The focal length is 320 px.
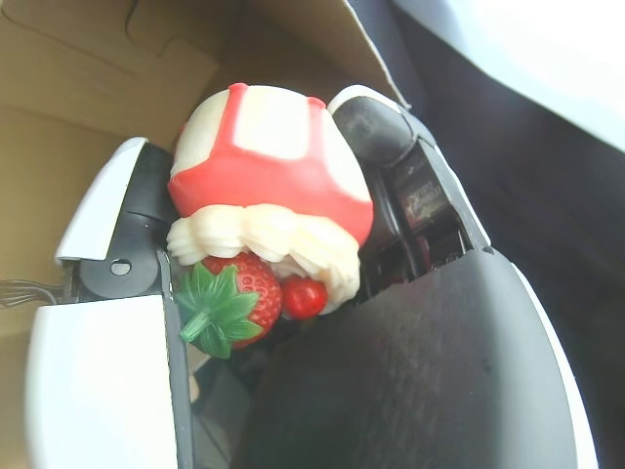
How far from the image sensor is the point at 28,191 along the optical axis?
8.92 inches

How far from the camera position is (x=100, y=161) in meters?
0.253

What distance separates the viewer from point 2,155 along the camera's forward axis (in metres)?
0.201

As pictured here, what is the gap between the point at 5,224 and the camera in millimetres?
229

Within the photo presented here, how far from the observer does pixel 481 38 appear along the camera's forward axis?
0.295 metres

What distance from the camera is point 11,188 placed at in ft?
0.710

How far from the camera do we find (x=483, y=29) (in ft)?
0.935

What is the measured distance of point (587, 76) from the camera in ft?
0.859

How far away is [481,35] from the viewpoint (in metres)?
0.292
